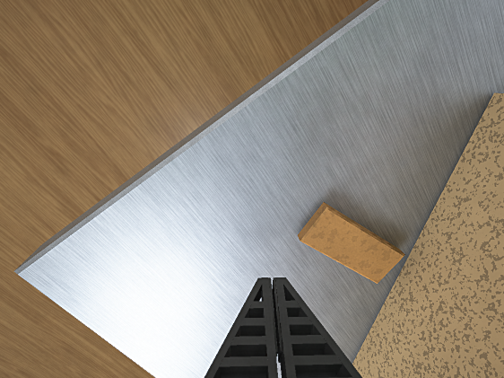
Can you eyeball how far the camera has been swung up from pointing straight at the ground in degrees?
21
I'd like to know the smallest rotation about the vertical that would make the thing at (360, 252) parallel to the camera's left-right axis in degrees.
33
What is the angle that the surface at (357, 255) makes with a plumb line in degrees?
90
